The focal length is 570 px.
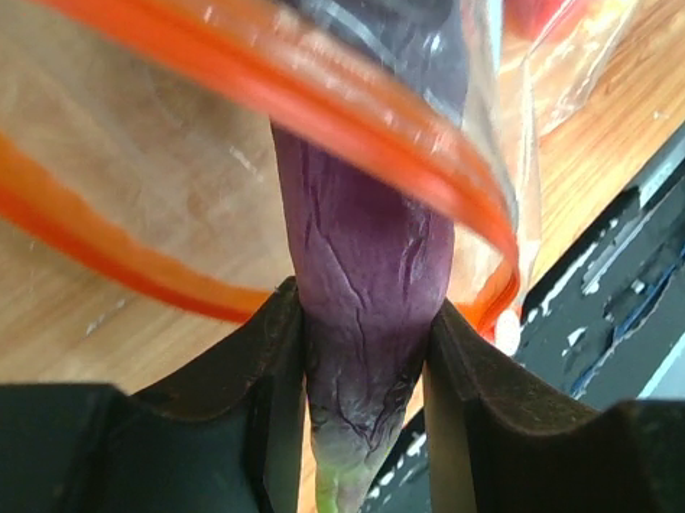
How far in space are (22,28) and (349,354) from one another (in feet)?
0.355

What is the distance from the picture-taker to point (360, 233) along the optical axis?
101 millimetres

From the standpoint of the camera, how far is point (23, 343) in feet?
0.495

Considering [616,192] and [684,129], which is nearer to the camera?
[616,192]

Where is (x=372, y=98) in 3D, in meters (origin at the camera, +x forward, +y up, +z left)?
(0.087, 0.025, -0.005)

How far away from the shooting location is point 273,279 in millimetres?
186

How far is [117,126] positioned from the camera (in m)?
0.150

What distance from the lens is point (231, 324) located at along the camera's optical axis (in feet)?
0.596

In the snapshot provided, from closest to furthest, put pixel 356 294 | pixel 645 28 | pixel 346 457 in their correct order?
pixel 356 294 < pixel 346 457 < pixel 645 28

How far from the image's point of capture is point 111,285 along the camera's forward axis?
0.159 meters

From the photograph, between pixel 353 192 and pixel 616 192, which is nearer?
pixel 353 192

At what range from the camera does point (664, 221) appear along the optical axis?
1.030ft

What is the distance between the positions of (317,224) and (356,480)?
7.2 centimetres

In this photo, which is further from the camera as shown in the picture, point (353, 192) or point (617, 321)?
point (617, 321)

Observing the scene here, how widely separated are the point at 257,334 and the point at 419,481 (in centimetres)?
17.5

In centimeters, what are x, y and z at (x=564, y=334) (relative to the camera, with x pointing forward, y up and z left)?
(28.4, -4.0, -11.3)

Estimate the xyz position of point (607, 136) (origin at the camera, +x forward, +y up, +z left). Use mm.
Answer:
(265, 58, -129)

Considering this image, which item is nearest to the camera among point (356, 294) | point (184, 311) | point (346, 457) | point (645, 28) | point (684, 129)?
point (356, 294)

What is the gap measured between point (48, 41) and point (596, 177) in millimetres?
235

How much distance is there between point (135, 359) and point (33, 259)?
0.132 ft

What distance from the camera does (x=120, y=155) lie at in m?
0.152

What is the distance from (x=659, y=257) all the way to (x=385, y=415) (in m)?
0.262

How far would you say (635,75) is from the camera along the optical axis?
0.872 ft
